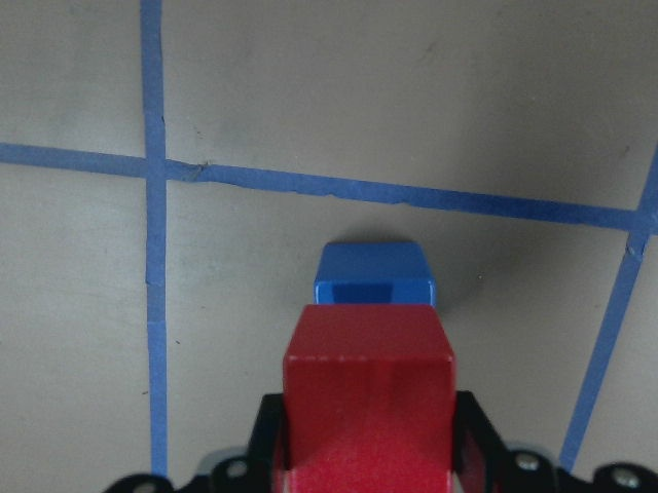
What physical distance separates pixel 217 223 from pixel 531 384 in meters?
0.189

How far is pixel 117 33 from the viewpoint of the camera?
0.216 meters

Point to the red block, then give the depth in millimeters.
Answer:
(368,391), 142 millimeters

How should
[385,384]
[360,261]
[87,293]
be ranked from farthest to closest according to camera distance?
1. [87,293]
2. [360,261]
3. [385,384]

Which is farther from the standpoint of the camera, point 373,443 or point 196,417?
point 196,417

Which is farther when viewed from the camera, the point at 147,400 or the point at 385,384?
the point at 147,400

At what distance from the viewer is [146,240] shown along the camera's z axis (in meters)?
0.247

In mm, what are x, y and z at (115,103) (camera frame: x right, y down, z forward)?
(-102, -68, 226)

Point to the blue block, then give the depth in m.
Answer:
[373, 275], 0.200 m

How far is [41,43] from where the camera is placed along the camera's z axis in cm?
21.9

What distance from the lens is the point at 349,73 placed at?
216 millimetres

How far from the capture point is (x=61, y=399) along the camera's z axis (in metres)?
0.281

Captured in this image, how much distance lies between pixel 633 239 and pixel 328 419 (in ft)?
0.595

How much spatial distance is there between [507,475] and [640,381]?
0.650 feet

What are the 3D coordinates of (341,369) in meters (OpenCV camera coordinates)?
(0.003, 0.036, 0.142)

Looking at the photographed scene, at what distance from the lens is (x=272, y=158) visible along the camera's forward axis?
230mm

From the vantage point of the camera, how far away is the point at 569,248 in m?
0.236

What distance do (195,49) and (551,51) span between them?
0.158 m

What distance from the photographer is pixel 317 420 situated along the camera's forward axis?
0.144m
